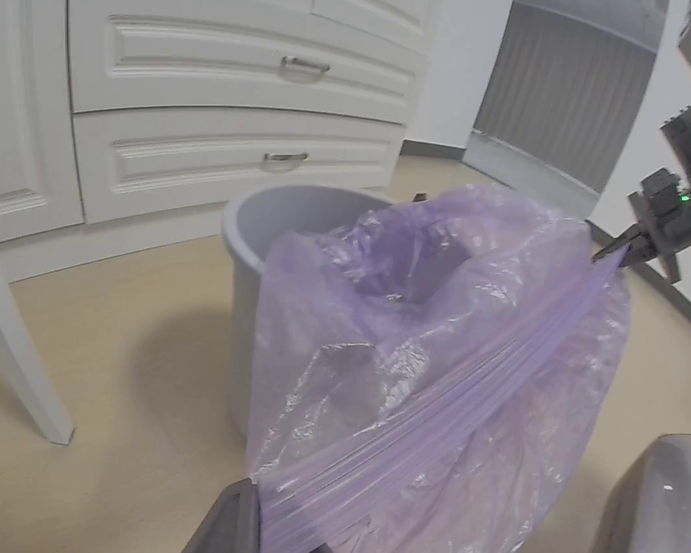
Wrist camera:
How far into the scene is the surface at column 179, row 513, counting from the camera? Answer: 0.241 metres
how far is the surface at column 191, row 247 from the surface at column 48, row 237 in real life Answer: 0.269 metres
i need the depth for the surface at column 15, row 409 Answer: 0.240 metres
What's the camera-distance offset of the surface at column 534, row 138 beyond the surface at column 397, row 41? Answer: 4.303 metres
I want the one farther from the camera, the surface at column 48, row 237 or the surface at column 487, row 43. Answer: the surface at column 487, row 43
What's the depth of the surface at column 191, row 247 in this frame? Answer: 0.611 metres
